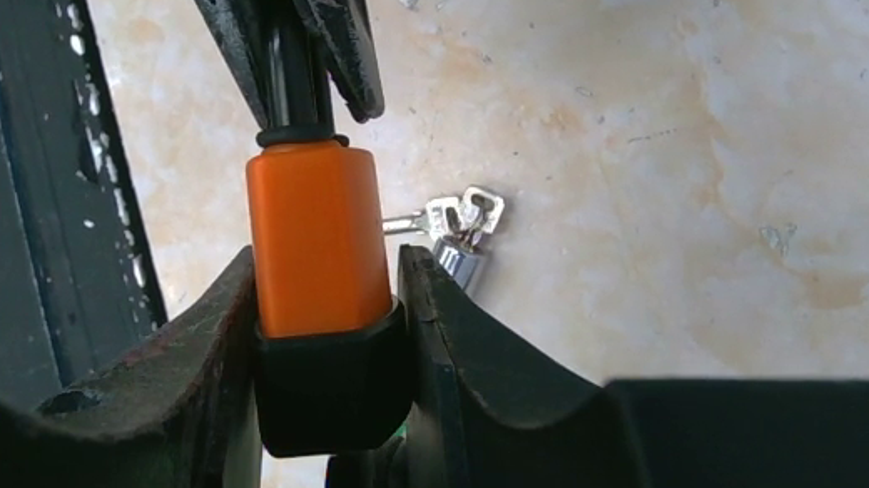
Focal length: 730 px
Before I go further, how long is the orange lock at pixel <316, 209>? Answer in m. That's around 0.026m.
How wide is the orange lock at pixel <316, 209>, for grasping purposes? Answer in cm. Best guess: 1.8cm.
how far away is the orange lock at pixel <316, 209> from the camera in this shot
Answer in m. 0.100m, roughly.
